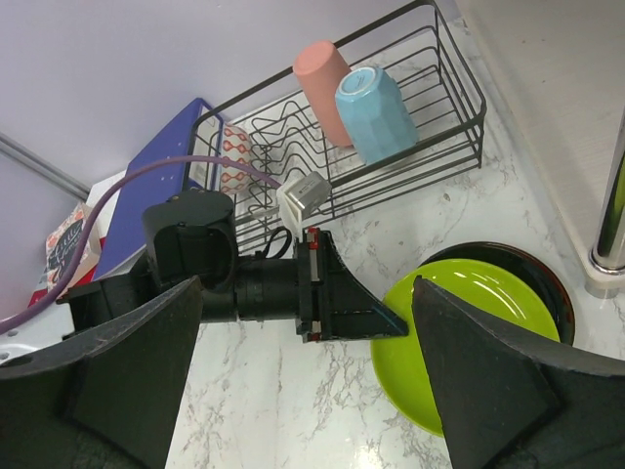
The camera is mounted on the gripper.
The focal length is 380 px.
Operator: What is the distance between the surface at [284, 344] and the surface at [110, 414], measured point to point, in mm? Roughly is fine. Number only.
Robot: 409
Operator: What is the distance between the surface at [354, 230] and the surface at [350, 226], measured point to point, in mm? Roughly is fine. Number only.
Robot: 11
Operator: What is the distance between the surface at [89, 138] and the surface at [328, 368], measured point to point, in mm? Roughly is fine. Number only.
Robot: 761
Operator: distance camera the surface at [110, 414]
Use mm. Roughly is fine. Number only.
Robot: 82
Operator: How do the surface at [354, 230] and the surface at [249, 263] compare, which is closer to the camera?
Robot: surface at [249, 263]
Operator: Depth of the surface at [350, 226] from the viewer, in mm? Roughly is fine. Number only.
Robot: 519
